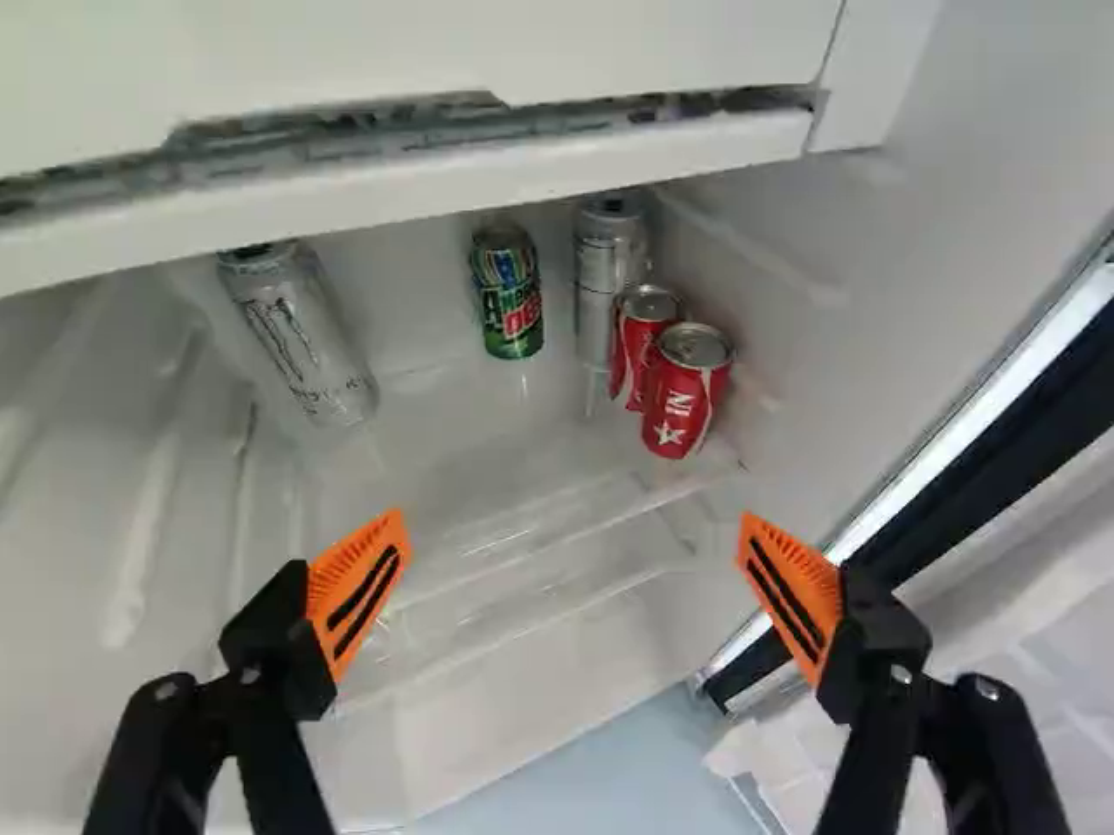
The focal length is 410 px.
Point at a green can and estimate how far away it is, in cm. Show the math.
Pixel: (507, 289)
Edges: (499, 225), (515, 358)
Size in the image = √((515 - 499)² + (358 - 225)²) = 134 px
Physical size ≈ 12.6 cm
Distance = focal length × physical size / size in the image = 410 × 12.6 / 134 = 38.6 cm
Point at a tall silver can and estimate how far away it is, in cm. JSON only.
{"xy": [608, 268], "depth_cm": 34.8}
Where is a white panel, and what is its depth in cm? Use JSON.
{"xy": [420, 183], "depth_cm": 12.7}
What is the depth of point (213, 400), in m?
0.331
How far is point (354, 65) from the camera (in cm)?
9.7
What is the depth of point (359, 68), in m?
0.098
